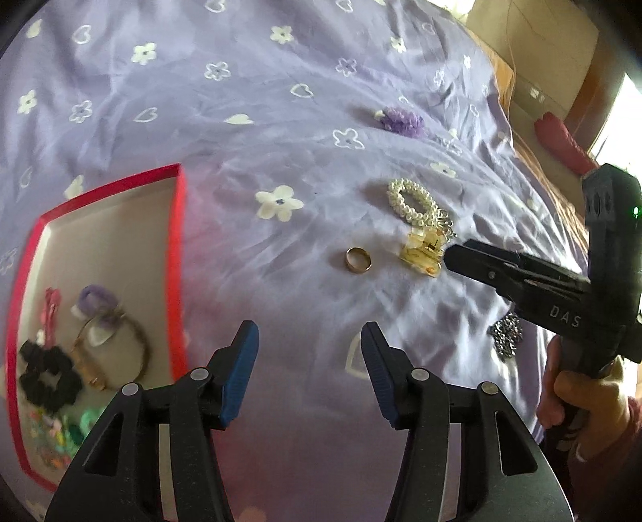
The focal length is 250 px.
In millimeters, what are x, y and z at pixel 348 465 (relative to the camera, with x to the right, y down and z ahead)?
(23, 119, 110)

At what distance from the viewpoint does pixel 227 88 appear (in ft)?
0.985

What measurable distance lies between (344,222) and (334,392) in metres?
0.141

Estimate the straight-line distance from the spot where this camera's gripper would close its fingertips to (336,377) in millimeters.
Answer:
44

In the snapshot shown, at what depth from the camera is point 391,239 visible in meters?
0.217

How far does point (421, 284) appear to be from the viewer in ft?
0.645

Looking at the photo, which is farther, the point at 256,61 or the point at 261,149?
the point at 256,61

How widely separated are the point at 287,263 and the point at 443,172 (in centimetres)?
26.1

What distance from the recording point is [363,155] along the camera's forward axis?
10.63 inches

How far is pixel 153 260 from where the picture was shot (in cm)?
17.3

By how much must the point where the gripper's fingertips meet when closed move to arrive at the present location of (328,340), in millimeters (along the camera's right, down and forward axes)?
(13, 16, 30)

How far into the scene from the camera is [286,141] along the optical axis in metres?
0.259

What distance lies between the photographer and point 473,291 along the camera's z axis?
0.197 metres

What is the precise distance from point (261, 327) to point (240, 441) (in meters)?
0.078

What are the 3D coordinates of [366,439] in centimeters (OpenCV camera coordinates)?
(3.5, 10.7, 12.1)

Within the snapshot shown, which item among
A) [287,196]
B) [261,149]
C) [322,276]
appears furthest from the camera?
[261,149]

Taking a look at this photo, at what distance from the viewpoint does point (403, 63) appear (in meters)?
0.369

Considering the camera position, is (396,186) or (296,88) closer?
(396,186)

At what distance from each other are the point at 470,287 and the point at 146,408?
0.254 metres

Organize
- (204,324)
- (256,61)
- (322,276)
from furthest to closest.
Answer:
(256,61) > (322,276) > (204,324)

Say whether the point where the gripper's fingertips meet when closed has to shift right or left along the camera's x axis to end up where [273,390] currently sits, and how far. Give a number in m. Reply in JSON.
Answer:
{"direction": "left", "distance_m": 0.022}

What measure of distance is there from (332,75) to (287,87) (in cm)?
11.1

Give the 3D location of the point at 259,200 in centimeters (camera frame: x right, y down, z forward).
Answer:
(-4.6, -5.8, 21.7)

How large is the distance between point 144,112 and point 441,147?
0.476 m

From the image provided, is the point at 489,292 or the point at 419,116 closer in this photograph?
the point at 489,292

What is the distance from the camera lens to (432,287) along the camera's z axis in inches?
7.73

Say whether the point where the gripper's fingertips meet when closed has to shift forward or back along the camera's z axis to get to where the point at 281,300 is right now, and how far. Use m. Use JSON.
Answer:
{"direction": "forward", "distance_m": 0.042}
